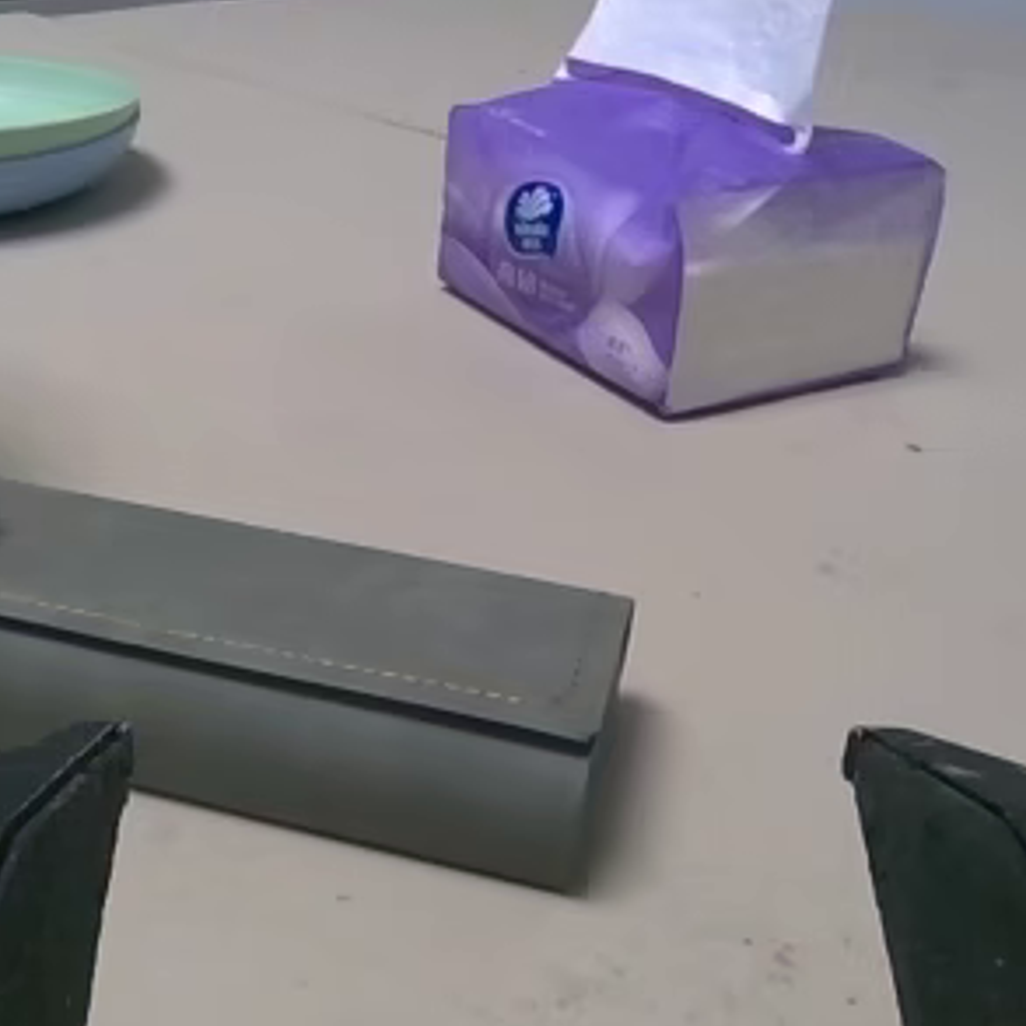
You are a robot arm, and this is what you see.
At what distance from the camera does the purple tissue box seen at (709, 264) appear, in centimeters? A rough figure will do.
About 36 centimeters.
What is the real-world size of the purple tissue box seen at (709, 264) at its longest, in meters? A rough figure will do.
0.14 meters, roughly.
